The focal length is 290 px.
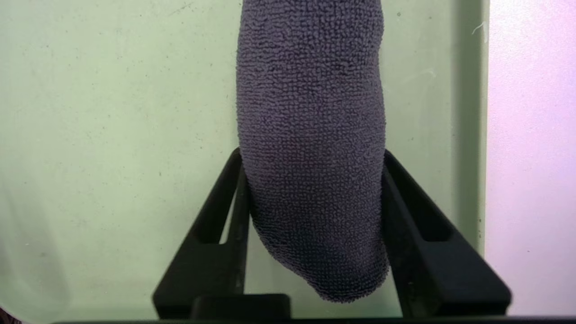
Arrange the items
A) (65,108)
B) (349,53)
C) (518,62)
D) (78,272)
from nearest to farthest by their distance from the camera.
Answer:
(349,53)
(518,62)
(65,108)
(78,272)

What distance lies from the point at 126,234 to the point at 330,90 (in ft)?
0.48

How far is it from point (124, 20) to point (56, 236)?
13.3 cm

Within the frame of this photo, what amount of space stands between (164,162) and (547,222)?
0.19 m

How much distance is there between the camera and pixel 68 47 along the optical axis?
14.6 centimetres

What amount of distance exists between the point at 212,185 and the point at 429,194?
106mm

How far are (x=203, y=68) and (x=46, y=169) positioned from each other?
111 millimetres

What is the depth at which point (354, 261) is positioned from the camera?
3.90 inches

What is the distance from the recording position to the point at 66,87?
0.495 feet

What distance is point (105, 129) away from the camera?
0.15m

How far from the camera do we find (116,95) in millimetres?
148

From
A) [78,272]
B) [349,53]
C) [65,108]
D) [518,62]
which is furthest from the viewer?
[78,272]

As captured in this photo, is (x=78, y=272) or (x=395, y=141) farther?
(x=78, y=272)

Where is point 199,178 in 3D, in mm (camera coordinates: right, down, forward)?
(-45, 10, 151)

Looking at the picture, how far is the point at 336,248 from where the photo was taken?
9.7 cm

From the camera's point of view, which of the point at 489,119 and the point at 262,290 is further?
the point at 262,290

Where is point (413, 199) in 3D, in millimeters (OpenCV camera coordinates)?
(40, 12, 90)

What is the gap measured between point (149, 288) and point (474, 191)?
7.17 inches

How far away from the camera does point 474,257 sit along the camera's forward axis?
0.229 ft

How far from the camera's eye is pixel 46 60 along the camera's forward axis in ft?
0.49

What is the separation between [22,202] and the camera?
0.560ft

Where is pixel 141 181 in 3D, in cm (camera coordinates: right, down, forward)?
(-7.8, 1.1, 15.6)

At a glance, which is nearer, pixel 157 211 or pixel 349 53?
pixel 349 53
